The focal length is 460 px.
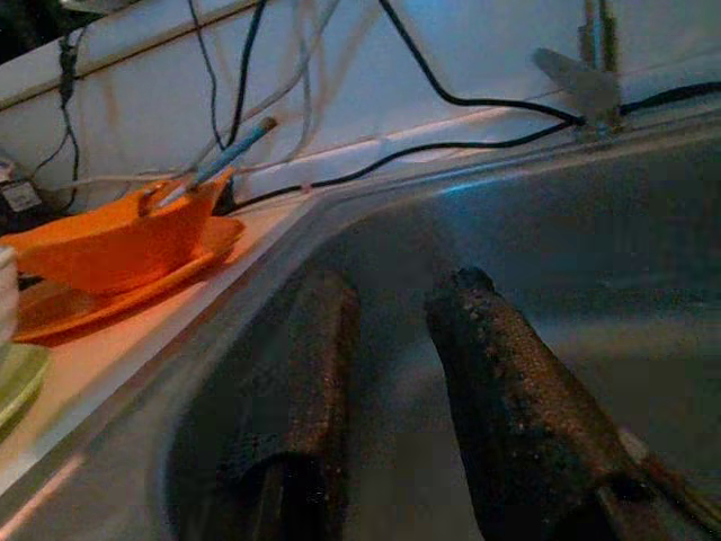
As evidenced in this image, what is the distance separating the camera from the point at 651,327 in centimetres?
38.0

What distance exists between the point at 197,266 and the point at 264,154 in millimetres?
230

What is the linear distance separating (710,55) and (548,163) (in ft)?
0.57

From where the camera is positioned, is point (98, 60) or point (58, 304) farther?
point (98, 60)

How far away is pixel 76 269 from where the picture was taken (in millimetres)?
325

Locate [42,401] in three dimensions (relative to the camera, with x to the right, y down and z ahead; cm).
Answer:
(-16.4, 7.2, 23.2)

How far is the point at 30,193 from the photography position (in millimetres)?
602

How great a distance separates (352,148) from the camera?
0.49 meters

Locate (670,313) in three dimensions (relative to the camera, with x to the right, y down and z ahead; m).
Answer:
(0.264, 0.043, 0.377)

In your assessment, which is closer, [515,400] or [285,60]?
[515,400]

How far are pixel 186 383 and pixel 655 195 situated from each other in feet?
1.18

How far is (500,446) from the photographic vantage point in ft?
0.20

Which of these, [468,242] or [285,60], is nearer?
[468,242]

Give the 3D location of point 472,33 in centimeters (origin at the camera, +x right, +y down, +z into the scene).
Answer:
(10.5, -21.2, 41.3)

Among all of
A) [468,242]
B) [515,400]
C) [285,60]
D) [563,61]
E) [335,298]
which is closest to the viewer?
[515,400]

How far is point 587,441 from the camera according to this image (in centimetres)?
5.6

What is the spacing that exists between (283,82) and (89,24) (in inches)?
8.87

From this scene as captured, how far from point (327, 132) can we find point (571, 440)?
0.48m

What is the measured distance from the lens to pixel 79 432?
0.630 ft

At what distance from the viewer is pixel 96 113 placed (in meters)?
0.56

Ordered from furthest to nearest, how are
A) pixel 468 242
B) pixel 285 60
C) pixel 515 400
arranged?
1. pixel 285 60
2. pixel 468 242
3. pixel 515 400

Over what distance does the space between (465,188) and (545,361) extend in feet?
1.11

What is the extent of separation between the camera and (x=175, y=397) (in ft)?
0.67
